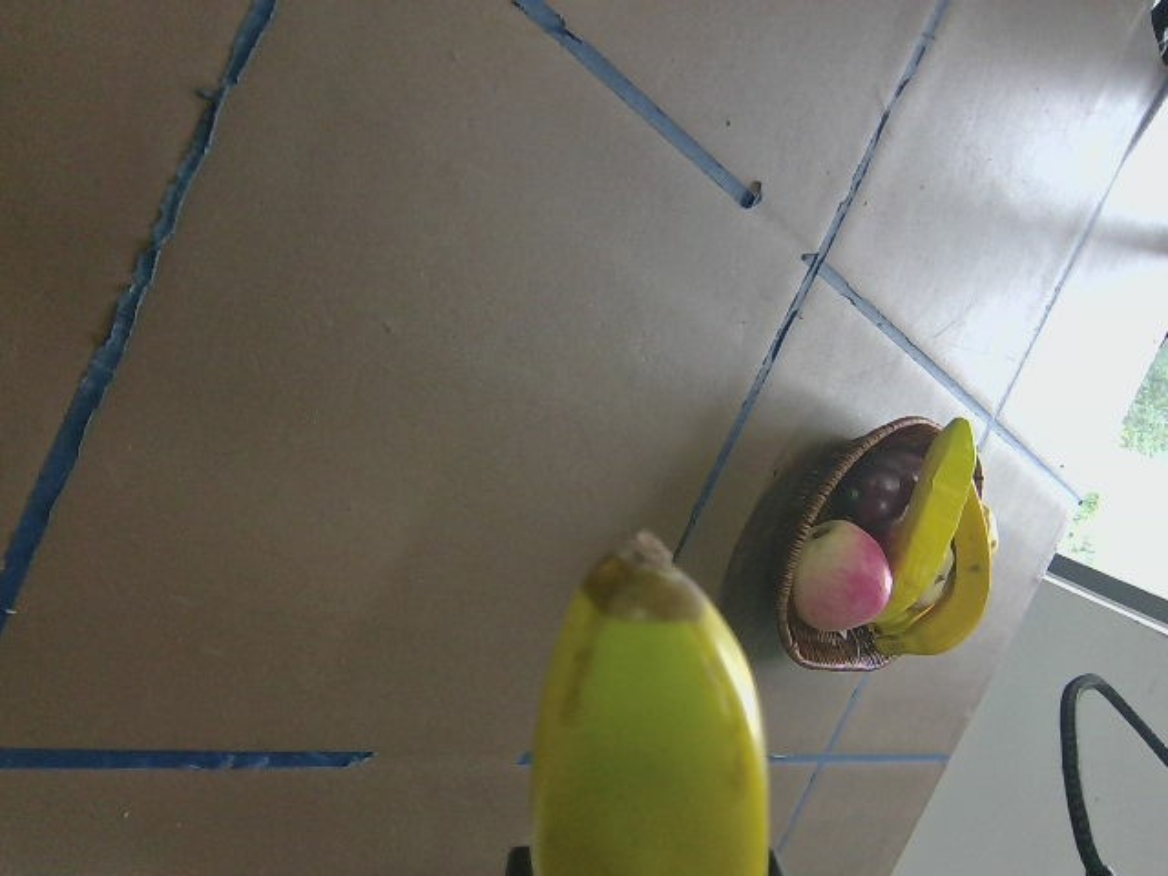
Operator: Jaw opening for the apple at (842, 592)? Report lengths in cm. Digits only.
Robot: 7.1
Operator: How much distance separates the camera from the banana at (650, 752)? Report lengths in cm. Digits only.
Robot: 13.1
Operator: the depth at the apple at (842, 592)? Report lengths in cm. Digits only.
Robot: 62.9
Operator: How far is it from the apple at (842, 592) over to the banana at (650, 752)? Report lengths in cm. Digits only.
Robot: 53.3
